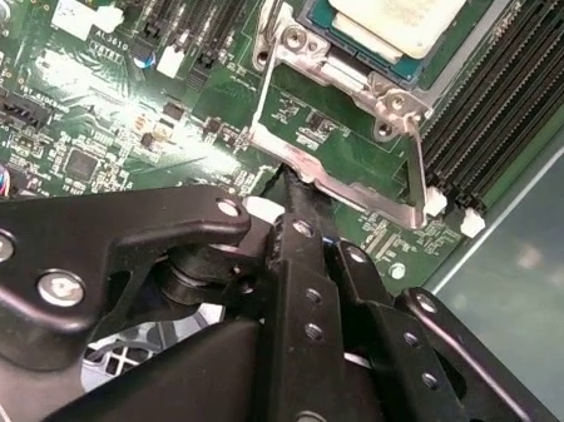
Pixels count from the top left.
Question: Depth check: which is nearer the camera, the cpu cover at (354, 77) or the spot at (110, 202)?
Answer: spot at (110, 202)

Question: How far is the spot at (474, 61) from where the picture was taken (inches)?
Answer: 7.5

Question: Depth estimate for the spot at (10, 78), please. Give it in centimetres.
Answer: 18.4

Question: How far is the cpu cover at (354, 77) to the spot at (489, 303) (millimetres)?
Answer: 105

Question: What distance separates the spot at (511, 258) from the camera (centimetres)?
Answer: 20.2

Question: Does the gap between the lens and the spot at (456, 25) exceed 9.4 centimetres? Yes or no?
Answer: Yes

